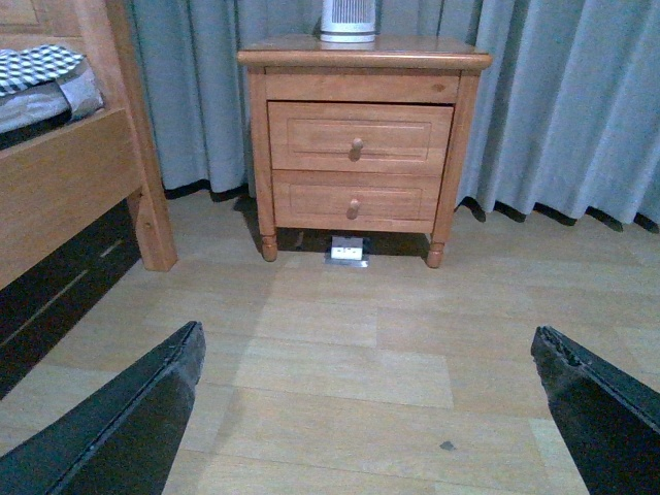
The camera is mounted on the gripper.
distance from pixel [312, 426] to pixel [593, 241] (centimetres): 97.4
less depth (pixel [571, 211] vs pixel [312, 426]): pixel [312, 426]
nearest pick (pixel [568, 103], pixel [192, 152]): pixel [568, 103]
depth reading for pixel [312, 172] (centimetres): 89.9
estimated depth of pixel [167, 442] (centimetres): 8.4
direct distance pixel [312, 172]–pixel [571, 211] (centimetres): 78.6
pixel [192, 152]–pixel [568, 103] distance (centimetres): 105.0
